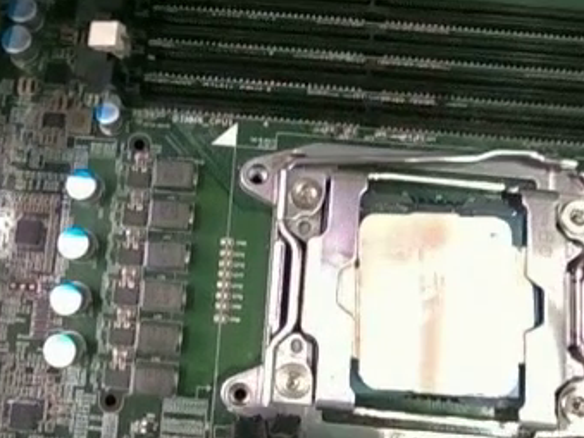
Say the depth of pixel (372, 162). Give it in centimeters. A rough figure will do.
Around 18 centimeters

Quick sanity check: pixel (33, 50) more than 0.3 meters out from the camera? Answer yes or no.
No

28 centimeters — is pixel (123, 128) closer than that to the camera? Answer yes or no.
Yes

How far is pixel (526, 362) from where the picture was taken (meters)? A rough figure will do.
Around 0.17 meters

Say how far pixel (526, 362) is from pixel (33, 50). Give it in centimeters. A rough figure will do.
Around 15 centimeters

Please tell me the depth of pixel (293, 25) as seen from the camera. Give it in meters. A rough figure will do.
Around 0.18 meters

